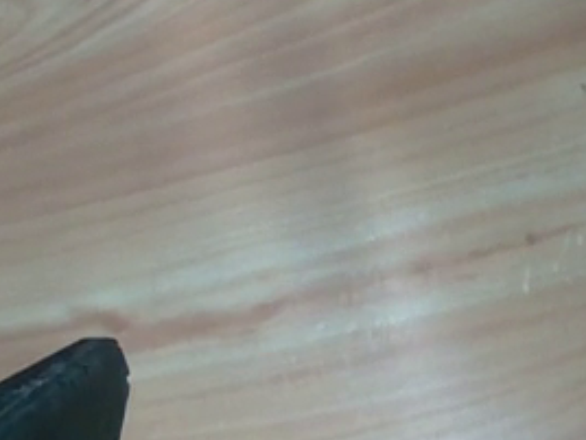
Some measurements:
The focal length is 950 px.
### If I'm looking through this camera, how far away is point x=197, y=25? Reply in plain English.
Estimated at 32.2cm.

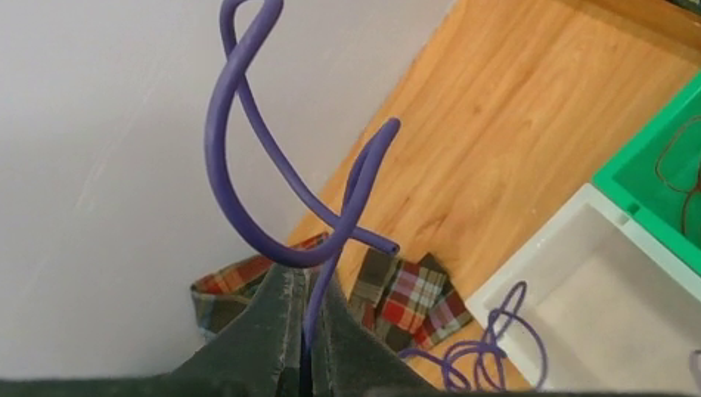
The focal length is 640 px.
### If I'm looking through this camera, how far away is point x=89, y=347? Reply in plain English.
Estimated at 60.3cm.

